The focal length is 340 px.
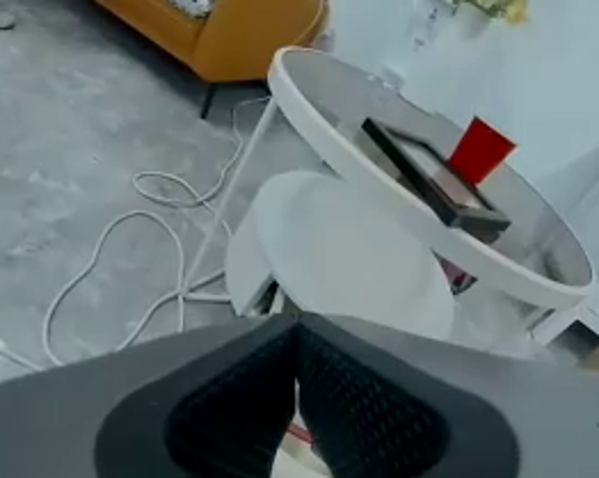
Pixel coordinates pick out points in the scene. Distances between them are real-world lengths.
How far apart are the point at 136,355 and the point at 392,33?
1.509 m

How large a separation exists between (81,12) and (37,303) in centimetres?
148.0

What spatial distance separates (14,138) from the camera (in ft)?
2.074

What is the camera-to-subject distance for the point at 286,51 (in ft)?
1.577

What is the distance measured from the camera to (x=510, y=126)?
1241 millimetres

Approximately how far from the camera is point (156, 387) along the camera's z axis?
7.4 centimetres

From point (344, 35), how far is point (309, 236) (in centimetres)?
113.3

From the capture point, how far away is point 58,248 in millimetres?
555

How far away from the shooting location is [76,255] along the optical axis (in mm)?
568

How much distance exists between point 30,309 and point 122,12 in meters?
1.076

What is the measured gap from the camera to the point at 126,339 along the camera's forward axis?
1.738ft

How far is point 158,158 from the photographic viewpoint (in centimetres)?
85.4

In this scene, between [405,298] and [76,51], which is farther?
[76,51]

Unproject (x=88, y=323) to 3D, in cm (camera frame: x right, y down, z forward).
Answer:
(-32.6, 14.7, 50.9)

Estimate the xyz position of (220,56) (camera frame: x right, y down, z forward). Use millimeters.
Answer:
(-249, -557, 948)

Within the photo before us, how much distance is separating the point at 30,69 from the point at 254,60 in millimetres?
750

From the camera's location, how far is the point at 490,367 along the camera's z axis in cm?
8.1

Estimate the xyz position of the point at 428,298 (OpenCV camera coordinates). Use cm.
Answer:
(24.6, 12.1, 66.6)

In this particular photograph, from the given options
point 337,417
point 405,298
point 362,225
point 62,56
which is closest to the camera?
point 337,417

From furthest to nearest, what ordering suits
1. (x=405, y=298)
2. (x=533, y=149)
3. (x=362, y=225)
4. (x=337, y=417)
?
(x=533, y=149) > (x=362, y=225) > (x=405, y=298) > (x=337, y=417)

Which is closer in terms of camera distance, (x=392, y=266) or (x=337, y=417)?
(x=337, y=417)

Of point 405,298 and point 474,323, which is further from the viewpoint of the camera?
point 474,323

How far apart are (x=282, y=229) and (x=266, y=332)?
486 millimetres
